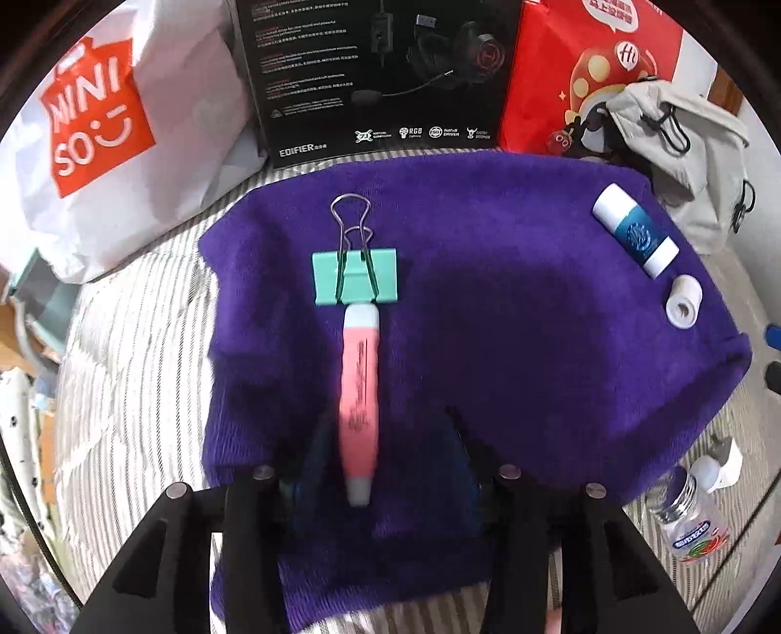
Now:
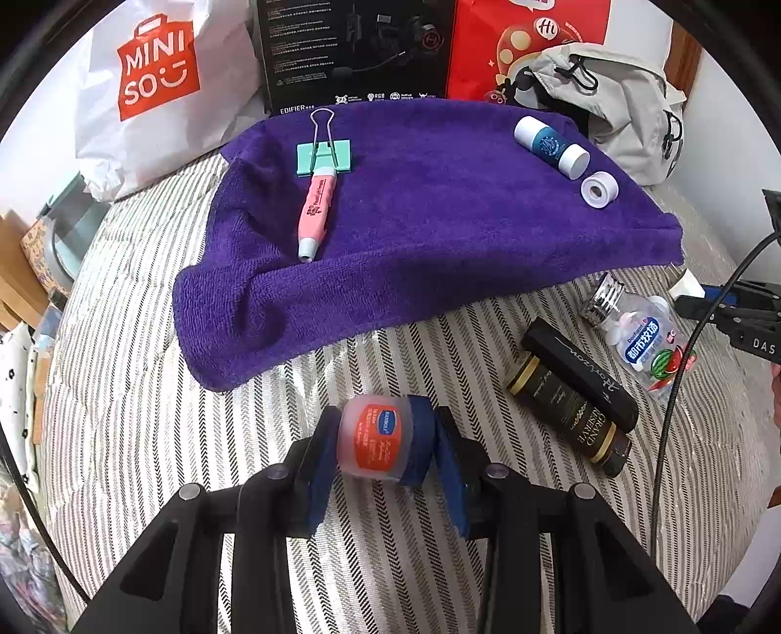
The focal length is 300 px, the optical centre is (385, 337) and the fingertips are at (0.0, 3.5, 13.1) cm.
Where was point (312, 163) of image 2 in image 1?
[339, 286]
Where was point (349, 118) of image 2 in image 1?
[388, 187]
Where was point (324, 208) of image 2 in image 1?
[373, 410]
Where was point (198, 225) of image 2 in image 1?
[187, 364]
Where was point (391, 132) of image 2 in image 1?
[444, 208]
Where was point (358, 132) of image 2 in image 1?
[401, 208]
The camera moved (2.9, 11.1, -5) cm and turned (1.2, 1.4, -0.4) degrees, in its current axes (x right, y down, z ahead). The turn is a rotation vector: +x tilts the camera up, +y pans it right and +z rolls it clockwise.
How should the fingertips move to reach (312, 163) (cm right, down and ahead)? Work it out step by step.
Same point in image 1: (339, 286)
Lens distortion: too large to triangulate
Estimated depth ≈ 19.4 cm
Right of the camera ≈ -5.5 cm
Down from the camera ≈ -13.2 cm
Offset = (right, down, depth) - fingertips = (-5.5, -13.2, 19.4) - (0.0, 3.5, 13.1) = (-5.5, -16.7, 6.3) cm
Is that point where the fingertips would close? no
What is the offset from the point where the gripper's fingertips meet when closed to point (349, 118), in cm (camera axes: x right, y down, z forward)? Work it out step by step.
Same point in image 1: (388, 187)
Lens distortion: too large to triangulate
Estimated depth ≈ 21.6 cm
Right of the camera ≈ -3.3 cm
Down from the camera ≈ -19.8 cm
Offset = (right, down, depth) - fingertips = (-3.3, -19.8, 21.6) - (0.0, 3.5, 13.1) = (-3.3, -23.3, 8.5) cm
Is that point where the fingertips would close? no
